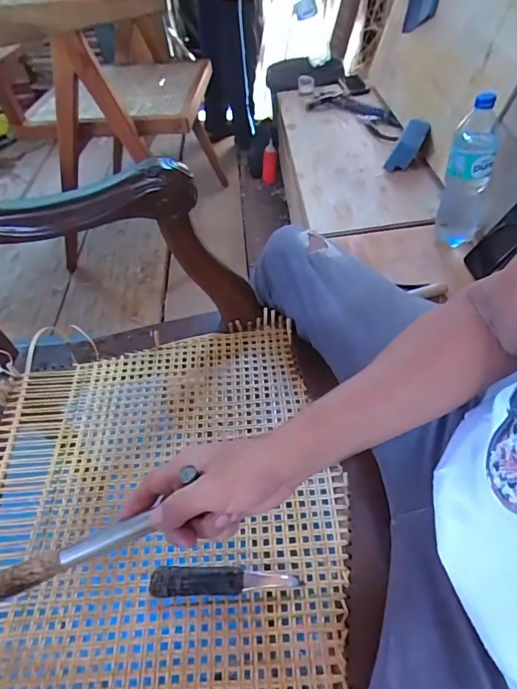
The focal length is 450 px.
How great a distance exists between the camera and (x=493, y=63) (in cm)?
98.9

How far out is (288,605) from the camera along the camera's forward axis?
17.04 inches

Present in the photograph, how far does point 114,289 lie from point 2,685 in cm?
111.0

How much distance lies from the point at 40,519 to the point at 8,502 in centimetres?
4.9

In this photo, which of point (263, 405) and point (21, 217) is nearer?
point (21, 217)

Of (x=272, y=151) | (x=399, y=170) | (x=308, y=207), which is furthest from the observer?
(x=272, y=151)

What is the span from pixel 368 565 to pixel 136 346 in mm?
429

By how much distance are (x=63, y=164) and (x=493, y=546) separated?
1.258 meters

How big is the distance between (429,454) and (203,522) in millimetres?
225

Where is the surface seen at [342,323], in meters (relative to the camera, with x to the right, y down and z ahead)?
(0.107, -0.027, 0.573)

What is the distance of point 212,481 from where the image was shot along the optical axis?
1.180 ft

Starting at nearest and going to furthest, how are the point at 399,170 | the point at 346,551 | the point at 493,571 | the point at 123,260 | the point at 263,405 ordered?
the point at 493,571, the point at 346,551, the point at 263,405, the point at 399,170, the point at 123,260

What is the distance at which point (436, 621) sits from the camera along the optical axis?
0.365 metres

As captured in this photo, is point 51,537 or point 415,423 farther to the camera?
point 51,537

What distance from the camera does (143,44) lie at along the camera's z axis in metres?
1.198

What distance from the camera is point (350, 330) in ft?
1.905

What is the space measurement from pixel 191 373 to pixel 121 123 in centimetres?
76.8

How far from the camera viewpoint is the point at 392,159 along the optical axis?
1.215 meters

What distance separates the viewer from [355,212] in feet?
3.616

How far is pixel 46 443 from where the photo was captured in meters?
0.568

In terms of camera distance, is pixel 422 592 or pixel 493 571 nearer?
pixel 493 571

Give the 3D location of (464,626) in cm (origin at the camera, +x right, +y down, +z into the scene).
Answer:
(16.3, 22.3, 35.7)

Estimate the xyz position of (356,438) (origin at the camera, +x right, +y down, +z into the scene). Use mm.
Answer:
(86, 83, 395)
